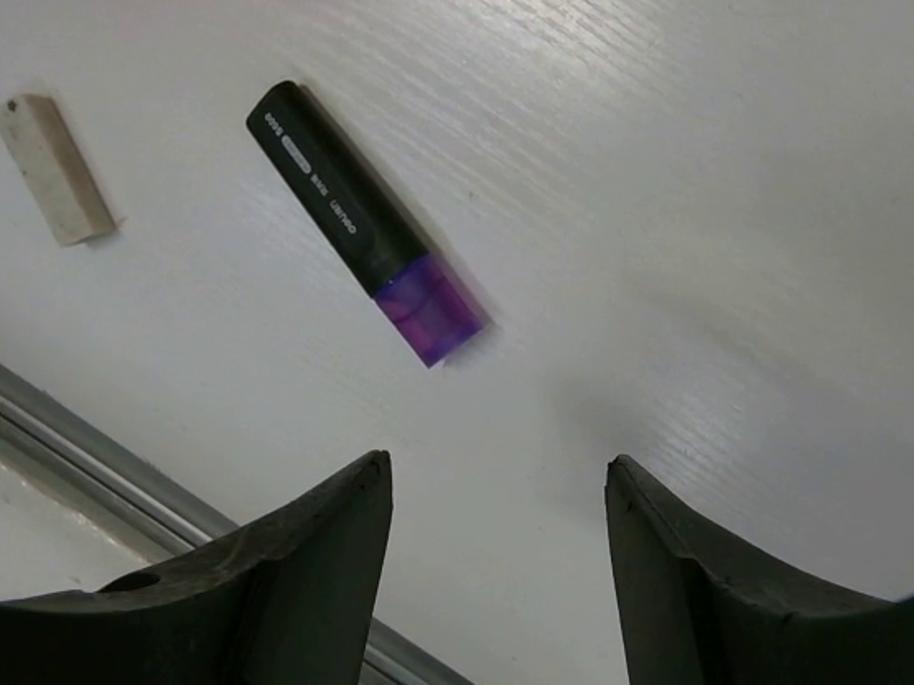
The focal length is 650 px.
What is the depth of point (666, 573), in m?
0.09
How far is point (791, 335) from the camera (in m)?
0.20
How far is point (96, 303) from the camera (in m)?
0.28
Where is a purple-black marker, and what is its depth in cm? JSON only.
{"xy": [377, 244], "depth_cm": 21.6}
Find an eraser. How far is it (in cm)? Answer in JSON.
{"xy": [30, 124], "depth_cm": 24.0}
